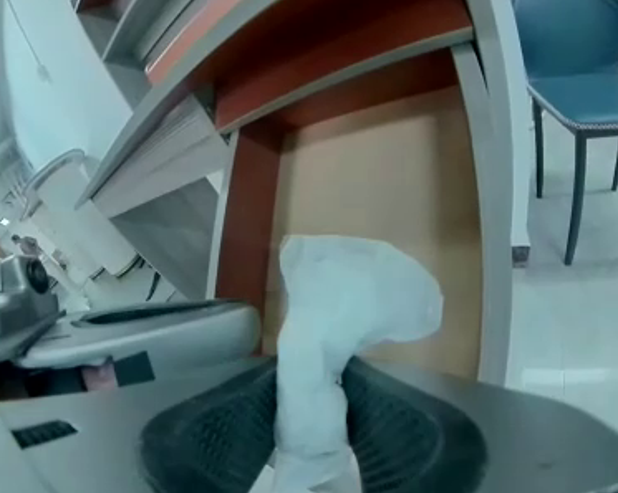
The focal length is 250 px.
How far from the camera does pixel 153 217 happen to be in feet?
2.305

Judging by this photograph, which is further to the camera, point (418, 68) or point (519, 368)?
point (519, 368)

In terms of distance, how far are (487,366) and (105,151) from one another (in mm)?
1756

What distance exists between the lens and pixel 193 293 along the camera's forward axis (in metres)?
0.828

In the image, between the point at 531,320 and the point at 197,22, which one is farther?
the point at 531,320

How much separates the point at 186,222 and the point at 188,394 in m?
0.831

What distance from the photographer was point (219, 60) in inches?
5.18

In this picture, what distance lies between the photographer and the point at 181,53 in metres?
0.222

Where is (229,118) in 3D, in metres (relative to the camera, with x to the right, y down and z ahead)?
(-0.069, -0.109, 0.192)

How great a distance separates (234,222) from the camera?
0.669 feet

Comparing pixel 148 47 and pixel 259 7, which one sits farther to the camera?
pixel 148 47

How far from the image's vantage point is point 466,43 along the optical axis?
0.095 metres

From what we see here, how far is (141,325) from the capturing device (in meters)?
0.089

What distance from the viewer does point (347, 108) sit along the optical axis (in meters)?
0.201

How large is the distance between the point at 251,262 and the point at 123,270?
5.510ft

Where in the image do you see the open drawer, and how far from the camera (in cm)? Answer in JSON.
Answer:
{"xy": [363, 187], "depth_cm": 19.0}

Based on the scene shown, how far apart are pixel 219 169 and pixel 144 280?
1384 mm

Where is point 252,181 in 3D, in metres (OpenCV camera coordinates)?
(-0.052, -0.060, 0.219)
